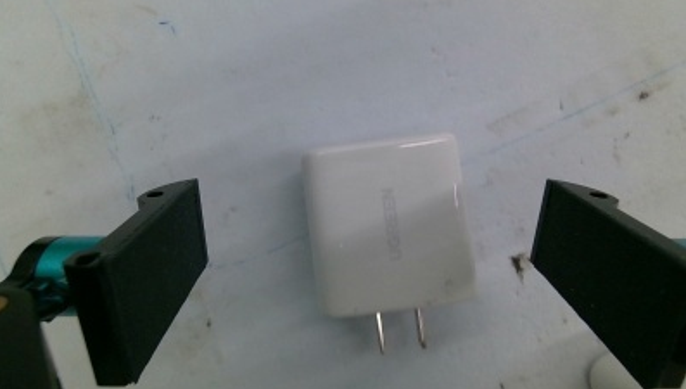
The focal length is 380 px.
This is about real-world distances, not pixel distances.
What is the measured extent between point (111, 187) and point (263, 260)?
6.1 cm

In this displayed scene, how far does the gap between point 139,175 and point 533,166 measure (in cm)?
14.2

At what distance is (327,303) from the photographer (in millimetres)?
127

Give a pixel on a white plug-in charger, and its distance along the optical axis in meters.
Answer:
(387,235), 0.130 meters

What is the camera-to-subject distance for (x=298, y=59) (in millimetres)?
136

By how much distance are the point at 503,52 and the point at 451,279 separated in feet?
0.28

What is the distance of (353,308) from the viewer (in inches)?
5.01

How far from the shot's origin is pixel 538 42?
13.8 cm

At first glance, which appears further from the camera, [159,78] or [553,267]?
[159,78]

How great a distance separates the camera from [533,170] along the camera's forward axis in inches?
5.32

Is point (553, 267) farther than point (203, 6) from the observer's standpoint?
No

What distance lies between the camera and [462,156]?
0.14 meters

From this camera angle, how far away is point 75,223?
13.2cm

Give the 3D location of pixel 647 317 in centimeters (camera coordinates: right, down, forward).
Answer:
(5.6, 2.3, 7.0)

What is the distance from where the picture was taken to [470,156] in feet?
0.44

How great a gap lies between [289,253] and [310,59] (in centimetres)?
7.0

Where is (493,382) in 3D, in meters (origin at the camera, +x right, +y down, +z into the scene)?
(0.052, 0.065, 0.130)
